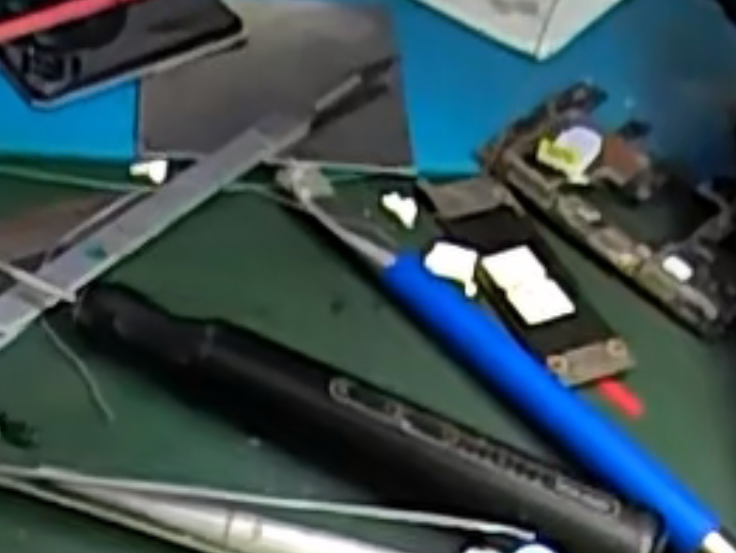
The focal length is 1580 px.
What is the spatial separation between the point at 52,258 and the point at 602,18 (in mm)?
169

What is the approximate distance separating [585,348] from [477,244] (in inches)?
1.50

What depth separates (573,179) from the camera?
38.3 centimetres

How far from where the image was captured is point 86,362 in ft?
1.074

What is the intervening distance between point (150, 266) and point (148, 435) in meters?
0.046

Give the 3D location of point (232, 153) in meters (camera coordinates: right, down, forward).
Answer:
(-0.032, -0.029, 0.374)

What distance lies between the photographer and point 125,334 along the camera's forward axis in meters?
0.325

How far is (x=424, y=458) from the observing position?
0.306 metres

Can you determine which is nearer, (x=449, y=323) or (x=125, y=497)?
(x=125, y=497)

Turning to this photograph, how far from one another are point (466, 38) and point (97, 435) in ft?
0.541

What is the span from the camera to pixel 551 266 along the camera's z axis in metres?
0.367

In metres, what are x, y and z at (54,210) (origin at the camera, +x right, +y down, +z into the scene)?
(-0.072, -0.015, 0.356)

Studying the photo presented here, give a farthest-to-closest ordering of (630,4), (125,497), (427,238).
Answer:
1. (630,4)
2. (427,238)
3. (125,497)

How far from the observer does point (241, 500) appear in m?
0.298

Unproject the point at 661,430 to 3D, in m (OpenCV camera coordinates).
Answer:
(0.061, 0.032, 0.340)

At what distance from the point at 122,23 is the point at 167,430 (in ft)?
0.437

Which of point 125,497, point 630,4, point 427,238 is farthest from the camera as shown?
point 630,4

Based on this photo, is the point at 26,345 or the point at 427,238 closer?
the point at 26,345

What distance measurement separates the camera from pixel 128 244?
347mm

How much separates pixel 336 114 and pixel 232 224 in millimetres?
45

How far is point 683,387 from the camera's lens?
35.2 cm

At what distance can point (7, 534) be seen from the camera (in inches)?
11.63

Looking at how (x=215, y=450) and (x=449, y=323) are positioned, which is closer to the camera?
(x=215, y=450)
